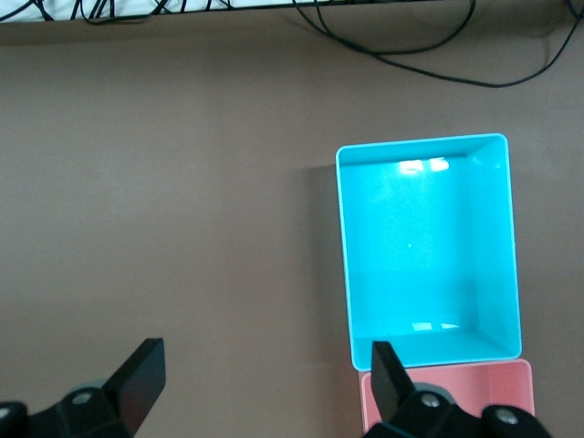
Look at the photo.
Q1. How far does point (135, 328) lie from the point of view of this shot, in meters? Number only.
A1. 0.601

Q2. Give me the depth of point (60, 391). (Unit: meters) Number only.
A2. 0.603

Q3. Tell me how far into the scene point (477, 153) sits, measured from the camera. (Unit: meters) Number only.
A3. 0.556

Q4. Give me the range from the camera to point (34, 401). (Unit: meters) Number only.
A4. 0.603

Q5. Are the camera and point (183, 327) separated by more than 0.4 meters?
A5. yep

Q6. How far away does point (442, 87) sit from the point where this was shot, in meters? Number only.
A6. 0.586

Q7. How far away does point (0, 302) sit from the point where this was shot, in meters? Number only.
A7. 0.606

Q8. Estimate the true distance between point (477, 153) and point (34, 401). (Unit: meters) Number only.
A8. 0.849

